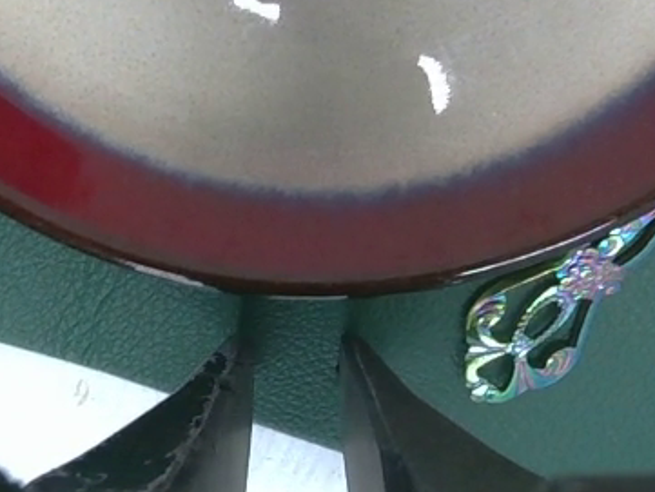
What is the depth value of the spot at (331, 440)?
A: 36 centimeters
B: 24 centimeters
C: 16 centimeters
Answer: C
Tell me the distance between the camera and the spot at (508, 429).
A: 15 centimeters
B: 10 centimeters
Answer: A
Which is nearest the camera out of the spot at (585, 29) and the spot at (42, 362)?
A: the spot at (585, 29)
B: the spot at (42, 362)
Answer: A
Roughly how far is the spot at (285, 120) from the spot at (42, 362) in the actual scene?
A: 4 centimeters
B: 8 centimeters
C: 2 centimeters
D: 1 centimeter
Answer: B
Can you tell how far the spot at (570, 126) is from the camera?
A: 22 centimeters
B: 42 centimeters
C: 7 centimeters
D: 12 centimeters
Answer: D
Camera distance of the spot at (285, 120)?
A: 6 centimeters
B: 48 centimeters
C: 25 centimeters
D: 13 centimeters
Answer: D
Tell me the distance between the spot at (532, 209) and the spot at (585, 29).
A: 14 centimeters
B: 7 centimeters
C: 3 centimeters
Answer: C
